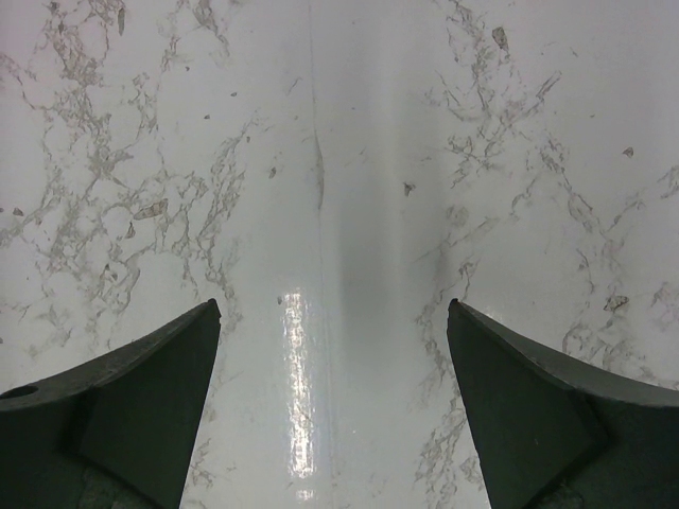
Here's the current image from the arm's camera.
Tell me the distance from the viewpoint to the surface at (400, 425).
9.3 in.
Tell me the distance from the viewpoint to the surface at (389, 193).
9.6 in.
Tell me the distance from the viewpoint to the surface at (102, 478).
3.0 in.
Tell me the distance from the viewpoint to the surface at (469, 250).
9.3 in.
Tell me the distance from the viewpoint to the surface at (408, 79).
9.7 in.
Tell me the distance from the viewpoint to the surface at (204, 420).
10.2 in.
